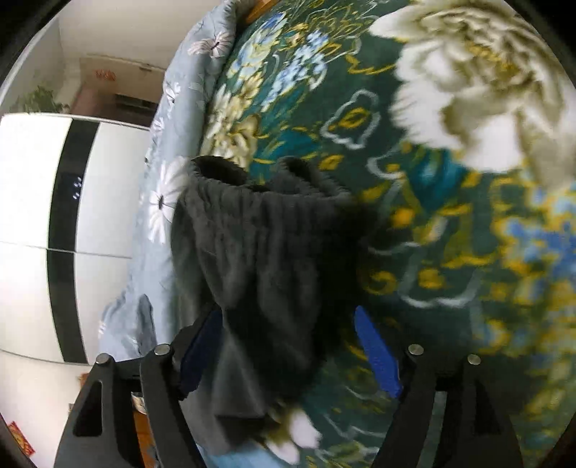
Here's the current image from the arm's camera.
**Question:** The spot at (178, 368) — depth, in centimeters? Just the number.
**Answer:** 6.5

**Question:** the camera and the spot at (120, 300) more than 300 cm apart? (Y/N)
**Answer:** N

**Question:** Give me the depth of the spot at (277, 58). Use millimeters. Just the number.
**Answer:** 228

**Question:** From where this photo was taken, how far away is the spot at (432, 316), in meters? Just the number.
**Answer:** 0.096

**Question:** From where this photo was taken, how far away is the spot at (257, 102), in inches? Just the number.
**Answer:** 9.8

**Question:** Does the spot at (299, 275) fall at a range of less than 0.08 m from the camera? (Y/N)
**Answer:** N

